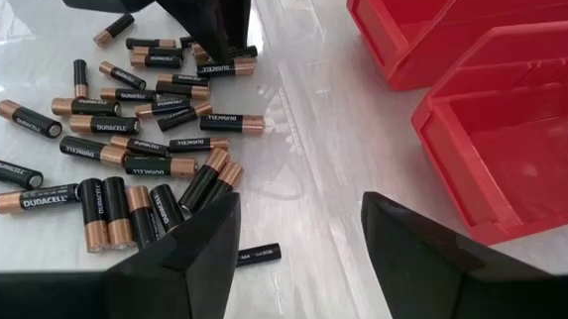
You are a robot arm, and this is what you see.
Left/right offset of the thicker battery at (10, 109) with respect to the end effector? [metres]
left: 0.208
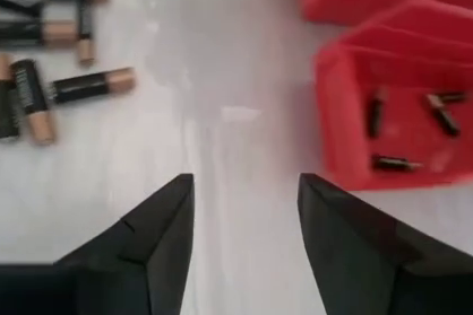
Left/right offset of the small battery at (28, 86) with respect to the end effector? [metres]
left: 0.113
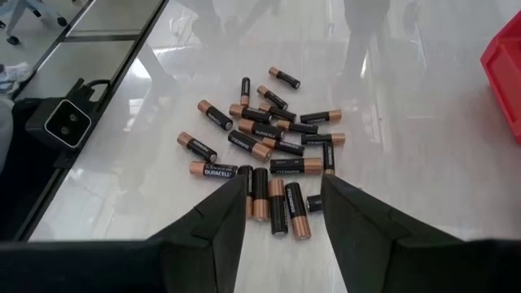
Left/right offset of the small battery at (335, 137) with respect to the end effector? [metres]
right: 0.065
